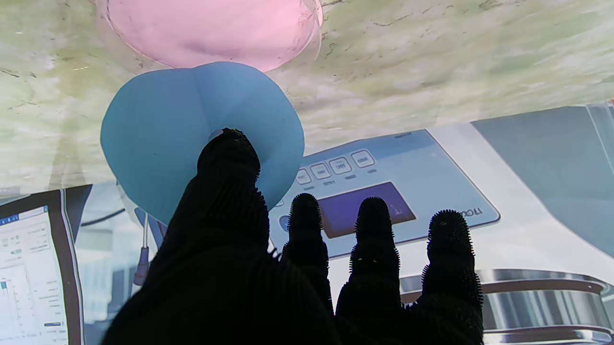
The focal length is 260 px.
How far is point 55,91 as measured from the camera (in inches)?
5.93

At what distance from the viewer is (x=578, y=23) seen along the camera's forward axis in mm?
149

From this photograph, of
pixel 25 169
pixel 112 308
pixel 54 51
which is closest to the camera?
pixel 54 51

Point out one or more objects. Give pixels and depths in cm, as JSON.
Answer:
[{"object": "paper", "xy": [192, 130], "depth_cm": 11.7}]

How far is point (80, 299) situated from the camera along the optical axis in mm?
489

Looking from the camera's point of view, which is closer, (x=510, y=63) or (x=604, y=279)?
(x=510, y=63)

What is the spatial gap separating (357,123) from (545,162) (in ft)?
1.00

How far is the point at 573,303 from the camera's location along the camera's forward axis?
339 mm

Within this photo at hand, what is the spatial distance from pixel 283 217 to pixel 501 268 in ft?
1.05

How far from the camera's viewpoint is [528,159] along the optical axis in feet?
1.25

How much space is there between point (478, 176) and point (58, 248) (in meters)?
0.78

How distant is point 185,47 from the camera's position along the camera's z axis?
0.12 m

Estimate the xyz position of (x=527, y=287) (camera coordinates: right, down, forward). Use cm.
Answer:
(30.3, 15.7, 35.1)

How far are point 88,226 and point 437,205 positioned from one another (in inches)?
25.23

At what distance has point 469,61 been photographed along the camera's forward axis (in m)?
0.18

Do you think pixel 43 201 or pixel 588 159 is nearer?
pixel 588 159

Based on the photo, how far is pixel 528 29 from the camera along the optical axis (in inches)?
5.94

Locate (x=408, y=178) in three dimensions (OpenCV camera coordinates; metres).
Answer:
(0.161, 0.010, 0.405)
